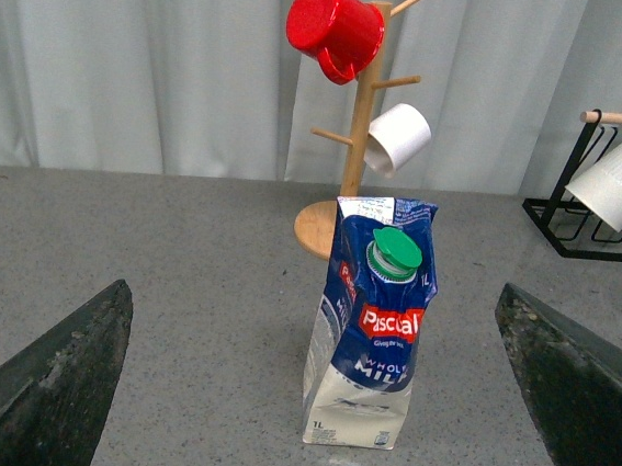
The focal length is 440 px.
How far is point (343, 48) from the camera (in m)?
0.408
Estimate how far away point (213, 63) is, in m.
0.615
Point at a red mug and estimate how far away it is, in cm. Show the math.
Pixel: (335, 27)
Opposite edges: (309, 55), (359, 0)
Size in pixels = sqrt((359 - 309)^2 + (55 - 0)^2) = 74 px
Physical size: about 6.7 cm
Distance = focal length * physical size / size in pixels = 440 * 6.7 / 74 = 39.8 cm
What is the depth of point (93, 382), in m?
0.081
